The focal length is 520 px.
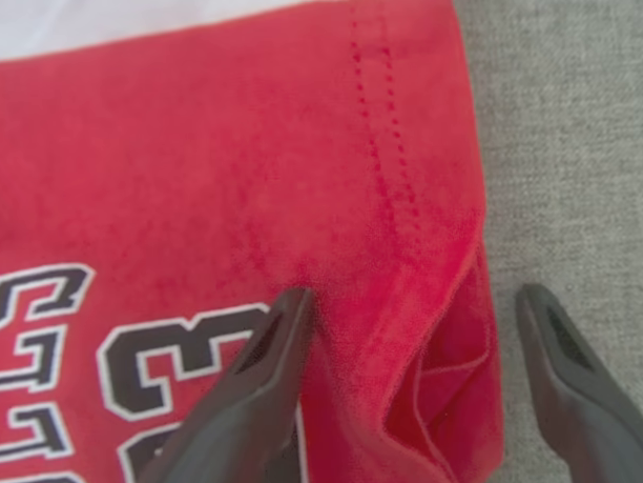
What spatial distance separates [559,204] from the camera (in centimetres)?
9.5

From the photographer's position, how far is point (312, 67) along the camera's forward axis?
0.356 feet

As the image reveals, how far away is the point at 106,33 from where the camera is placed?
0.386ft

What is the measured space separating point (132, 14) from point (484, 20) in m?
0.07

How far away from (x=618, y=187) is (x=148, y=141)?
0.307ft

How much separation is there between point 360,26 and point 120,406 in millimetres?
89

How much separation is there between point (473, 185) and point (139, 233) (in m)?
0.07

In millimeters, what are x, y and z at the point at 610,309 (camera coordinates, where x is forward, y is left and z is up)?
(93, -57, -13)

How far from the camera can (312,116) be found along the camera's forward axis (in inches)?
4.24

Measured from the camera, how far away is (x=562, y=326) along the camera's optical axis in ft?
0.28

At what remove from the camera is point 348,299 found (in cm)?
10.4

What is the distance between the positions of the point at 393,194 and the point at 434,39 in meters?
0.03

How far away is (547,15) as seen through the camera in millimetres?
96

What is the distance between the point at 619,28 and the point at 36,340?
0.425 feet

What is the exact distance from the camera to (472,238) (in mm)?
97

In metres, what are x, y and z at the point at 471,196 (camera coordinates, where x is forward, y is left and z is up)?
(0.099, -0.029, 0.009)

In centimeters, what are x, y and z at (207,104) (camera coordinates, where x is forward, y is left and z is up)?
(11.2, 2.2, 2.7)

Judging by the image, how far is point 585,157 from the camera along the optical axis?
9.4 cm
